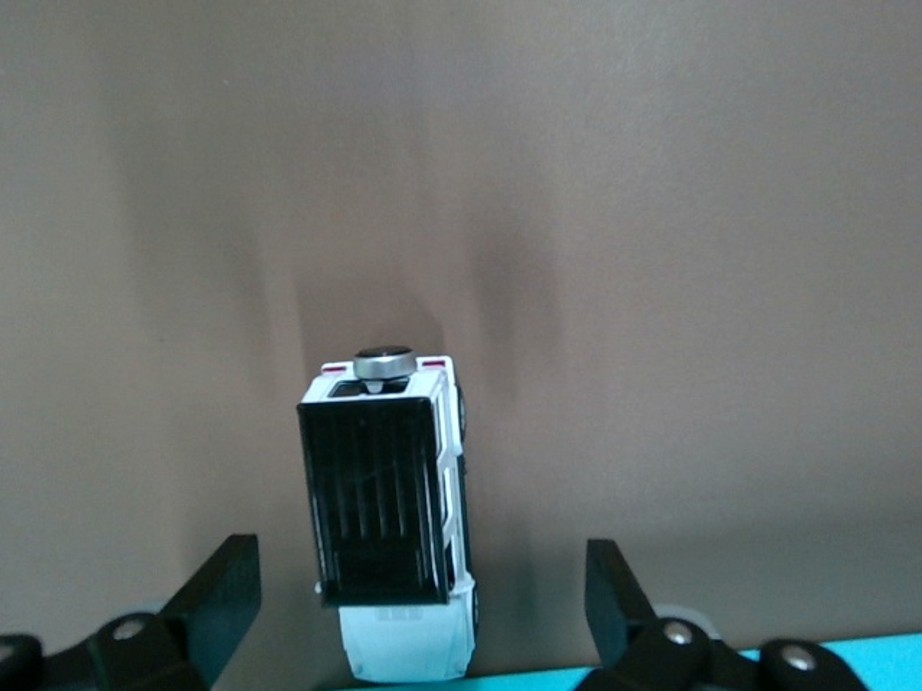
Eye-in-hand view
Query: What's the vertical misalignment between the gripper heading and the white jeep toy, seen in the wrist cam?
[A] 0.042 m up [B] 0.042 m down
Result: [A] 0.042 m up
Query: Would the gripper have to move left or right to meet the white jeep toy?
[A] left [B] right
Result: [A] left
